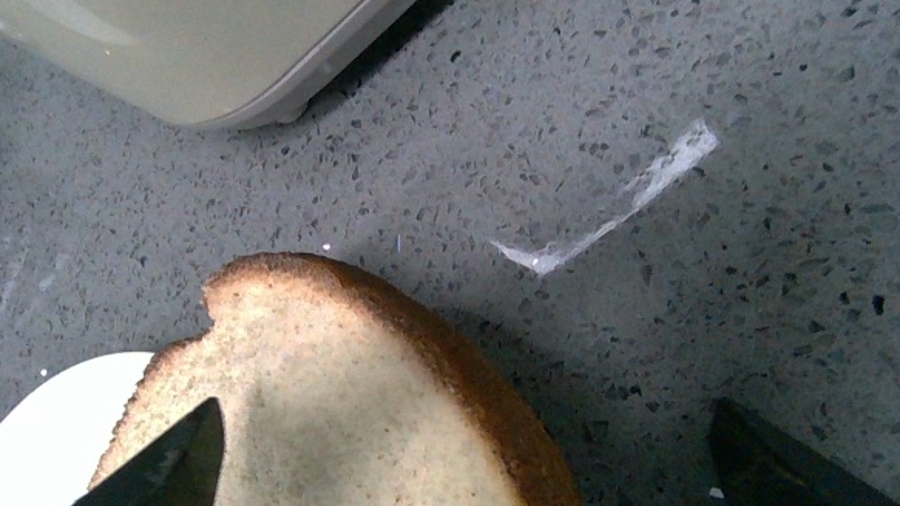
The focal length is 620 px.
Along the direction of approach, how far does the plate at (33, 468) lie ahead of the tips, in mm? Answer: 51 mm
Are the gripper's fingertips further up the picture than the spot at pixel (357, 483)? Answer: Yes
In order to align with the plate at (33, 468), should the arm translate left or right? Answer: Left
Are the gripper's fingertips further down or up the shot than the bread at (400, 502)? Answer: Up
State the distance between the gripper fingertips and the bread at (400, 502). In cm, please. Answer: 1.8 cm
